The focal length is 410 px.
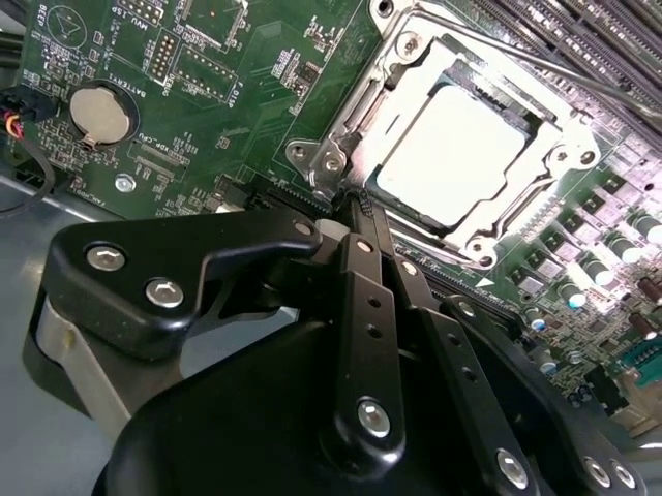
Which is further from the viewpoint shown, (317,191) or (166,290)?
(317,191)

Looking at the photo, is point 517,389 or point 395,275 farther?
point 395,275

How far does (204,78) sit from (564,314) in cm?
19.2

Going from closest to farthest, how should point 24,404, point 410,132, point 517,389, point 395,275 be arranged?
point 517,389, point 395,275, point 410,132, point 24,404

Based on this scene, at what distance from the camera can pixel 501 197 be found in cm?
15.8

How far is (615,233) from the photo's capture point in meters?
0.17

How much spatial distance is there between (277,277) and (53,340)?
5.1 centimetres

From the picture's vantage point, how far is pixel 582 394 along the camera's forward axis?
22.5cm

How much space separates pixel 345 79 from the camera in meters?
0.14

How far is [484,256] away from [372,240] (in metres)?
0.07

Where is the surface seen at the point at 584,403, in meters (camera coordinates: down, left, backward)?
(0.089, -0.142, -0.226)

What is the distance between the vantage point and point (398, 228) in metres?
0.17

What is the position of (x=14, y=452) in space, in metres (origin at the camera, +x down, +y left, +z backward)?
(0.121, 0.183, -0.236)

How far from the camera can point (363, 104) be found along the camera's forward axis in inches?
5.50

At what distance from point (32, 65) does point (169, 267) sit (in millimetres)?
114

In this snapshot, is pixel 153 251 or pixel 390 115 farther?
pixel 390 115

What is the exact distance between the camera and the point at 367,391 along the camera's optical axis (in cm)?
6.9

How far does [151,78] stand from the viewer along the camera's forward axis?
14.1cm

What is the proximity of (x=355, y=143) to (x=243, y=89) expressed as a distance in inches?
1.71

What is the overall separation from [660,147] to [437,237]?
88 mm

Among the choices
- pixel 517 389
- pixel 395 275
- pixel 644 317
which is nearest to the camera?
pixel 517 389

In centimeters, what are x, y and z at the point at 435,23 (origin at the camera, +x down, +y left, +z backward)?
(-7.0, -3.4, -12.8)

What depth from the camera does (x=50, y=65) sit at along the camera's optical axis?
139 millimetres
